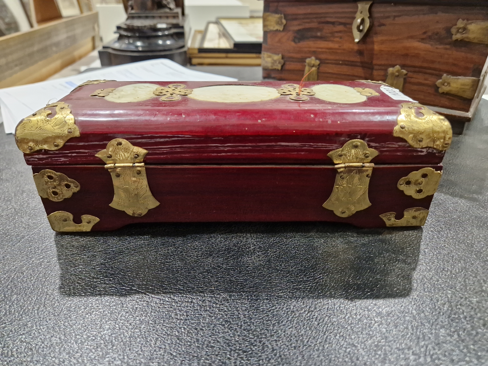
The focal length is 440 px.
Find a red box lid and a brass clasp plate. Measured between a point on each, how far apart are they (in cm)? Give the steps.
Red box lid: at (235, 124), depth ≈ 29.1 cm
Brass clasp plate: at (127, 177), depth ≈ 30.1 cm
Gap in the image plane ≈ 8.1 cm
Depth gap = 30.1 − 29.1 = 1.0 cm
Straight-line distance = √(gap in the image plane² + depth gap²) = √(8.1² + 1.0²) = 8.2 cm
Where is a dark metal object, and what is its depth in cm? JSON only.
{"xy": [147, 38], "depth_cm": 62.3}
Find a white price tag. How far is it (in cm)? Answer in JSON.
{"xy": [395, 93], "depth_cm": 34.0}
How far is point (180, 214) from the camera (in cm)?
32.4
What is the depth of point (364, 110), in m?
0.300
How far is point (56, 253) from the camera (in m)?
0.311
